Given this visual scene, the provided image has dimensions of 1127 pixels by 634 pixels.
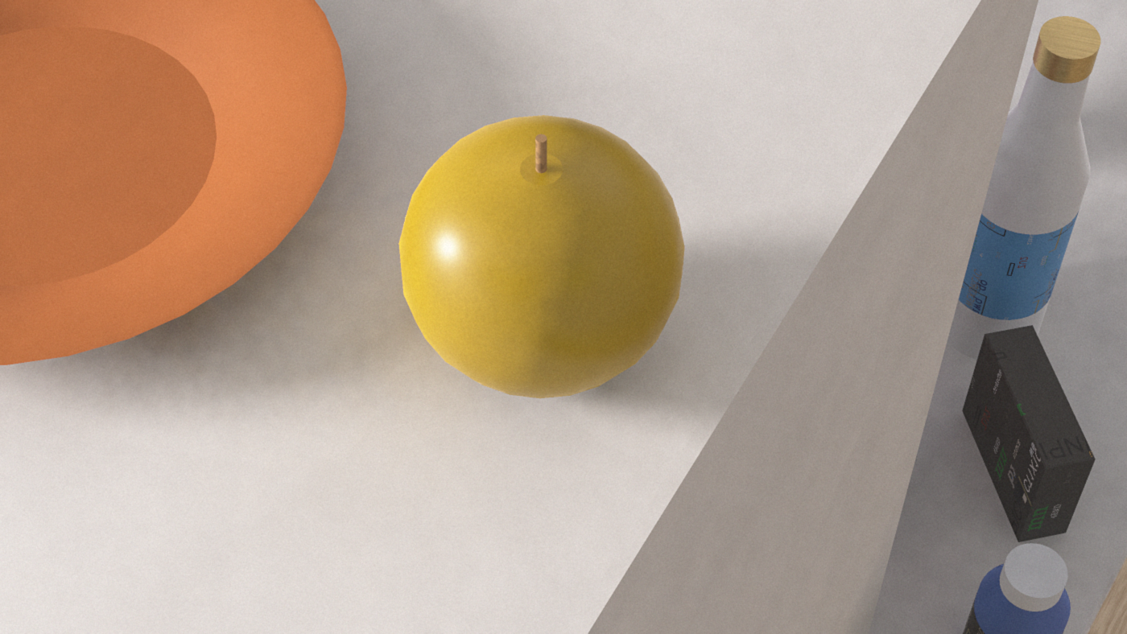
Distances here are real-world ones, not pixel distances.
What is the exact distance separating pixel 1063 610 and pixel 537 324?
1.922ft

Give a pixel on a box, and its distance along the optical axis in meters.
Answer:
(1027, 434), 1.016 meters

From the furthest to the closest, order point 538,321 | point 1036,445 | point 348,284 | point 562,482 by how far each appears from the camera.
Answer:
point 1036,445
point 348,284
point 562,482
point 538,321

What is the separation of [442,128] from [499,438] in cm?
10.3

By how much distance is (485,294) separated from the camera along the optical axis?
0.435m

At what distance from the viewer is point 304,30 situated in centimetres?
52.9

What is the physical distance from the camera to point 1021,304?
1090 millimetres

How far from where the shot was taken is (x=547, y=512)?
0.457 metres

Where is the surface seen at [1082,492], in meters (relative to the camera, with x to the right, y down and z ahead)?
(0.286, 0.097, 1.079)

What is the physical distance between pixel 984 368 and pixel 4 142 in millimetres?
663

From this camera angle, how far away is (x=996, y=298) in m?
1.088

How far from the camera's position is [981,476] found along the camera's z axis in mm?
1085

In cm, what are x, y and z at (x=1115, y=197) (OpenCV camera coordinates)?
(34.1, -7.4, 121.0)

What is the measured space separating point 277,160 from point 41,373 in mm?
81

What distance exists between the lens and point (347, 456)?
46.7cm

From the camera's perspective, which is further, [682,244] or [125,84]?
[125,84]

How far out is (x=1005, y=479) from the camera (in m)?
1.060

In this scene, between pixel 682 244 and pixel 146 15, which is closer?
pixel 682 244
